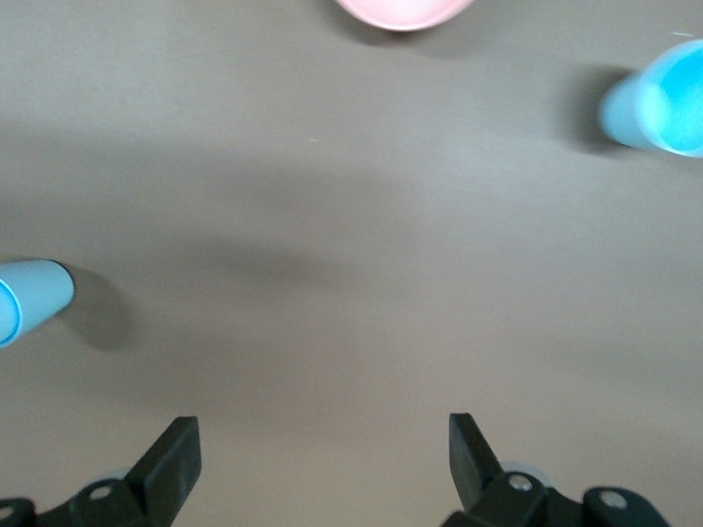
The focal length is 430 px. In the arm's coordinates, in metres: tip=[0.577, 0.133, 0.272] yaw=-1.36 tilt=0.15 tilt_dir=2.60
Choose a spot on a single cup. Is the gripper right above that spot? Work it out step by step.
Single cup: at (40, 294)
Where the gripper would land: (369, 262)
Gap right in the image ≈ -0.319 m
Gap up in the image ≈ -0.024 m
Image right, in the arm's axes = (cos(yaw), sin(yaw)) = (cos(-1.36), sin(-1.36)) = (0.209, -0.978)
Image up, in the arm's axes = (-sin(yaw), cos(yaw)) = (0.978, 0.209)
Move = gap right * image right + gap up * image up = -0.319 * (0.209, -0.978) + (-0.024) * (0.978, 0.209) = (-0.090, 0.307) m
New position = tip + move = (0.577, 0.133) + (-0.090, 0.307) = (0.487, 0.440) m
Distance to move = sqrt((-0.090)^2 + 0.307^2) = 0.320 m
Lined up (within 0.02 m)? 0.320 >= 0.02, so no
